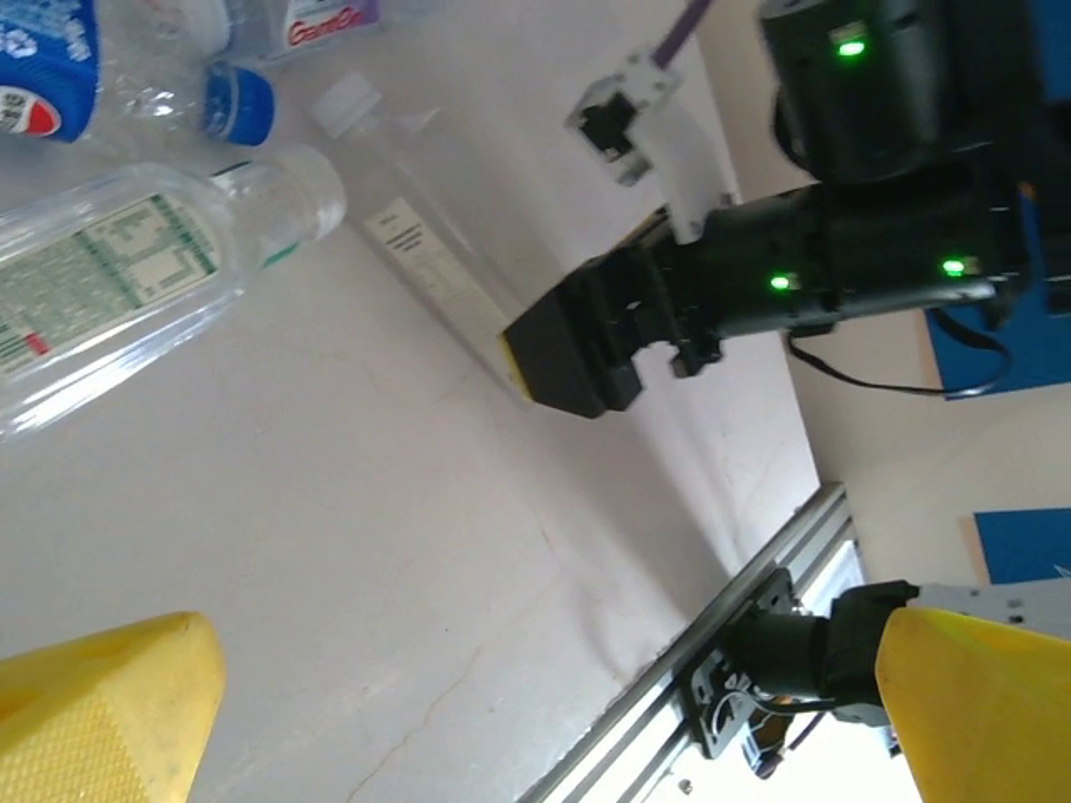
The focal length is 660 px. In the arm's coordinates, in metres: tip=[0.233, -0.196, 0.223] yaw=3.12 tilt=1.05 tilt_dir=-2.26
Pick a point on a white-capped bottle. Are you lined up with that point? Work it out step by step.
White-capped bottle: at (121, 266)
Going straight down, the gripper lands at: (117, 620)
Offset right in the picture ≈ -0.032 m
Offset up in the picture ≈ 0.105 m
Picture right, in the arm's axes = (cos(yaw), sin(yaw)) = (cos(3.12), sin(3.12)) = (-1.000, 0.022)
Picture up, in the arm's axes = (-sin(yaw), cos(yaw)) = (-0.022, -1.000)
Move = offset right × picture right + offset up × picture up = -0.032 × (-1.000, 0.022) + 0.105 × (-0.022, -1.000) = (0.030, -0.106) m
New position = tip + move = (0.233, -0.196) + (0.030, -0.106) = (0.263, -0.302) m
Length of the move = √(0.030² + (-0.106)²) = 0.110 m
Lined up (within 0.02 m)? 0.110 ≥ 0.02, so no
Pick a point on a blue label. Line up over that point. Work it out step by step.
Blue label: at (51, 42)
Going straight down, the gripper lands at: (117, 620)
Offset right in the picture ≈ -0.061 m
Offset up in the picture ≈ 0.171 m
Picture right, in the arm's axes = (cos(yaw), sin(yaw)) = (cos(3.12), sin(3.12)) = (-1.000, 0.022)
Picture up, in the arm's axes = (-sin(yaw), cos(yaw)) = (-0.022, -1.000)
Move = offset right × picture right + offset up × picture up = -0.061 × (-1.000, 0.022) + 0.171 × (-0.022, -1.000) = (0.057, -0.172) m
New position = tip + move = (0.233, -0.196) + (0.057, -0.172) = (0.290, -0.368) m
Length of the move = √(0.057² + (-0.172)²) = 0.181 m
Lined up before moving (within 0.02 m)? 0.181 ≥ 0.02, so no
